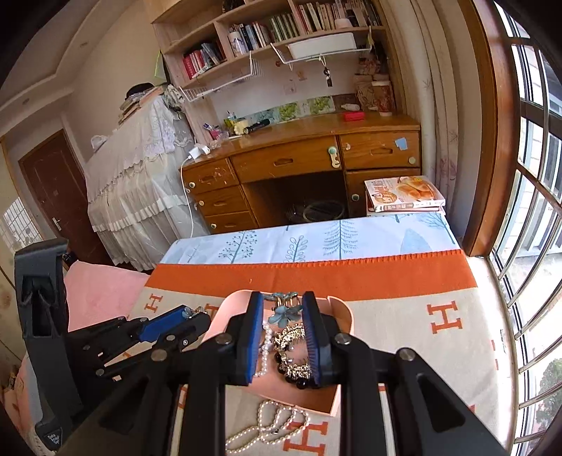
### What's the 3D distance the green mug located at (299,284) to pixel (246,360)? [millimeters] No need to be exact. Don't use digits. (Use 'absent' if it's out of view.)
absent

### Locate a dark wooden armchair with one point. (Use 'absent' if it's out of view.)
absent

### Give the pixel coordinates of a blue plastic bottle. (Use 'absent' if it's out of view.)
absent

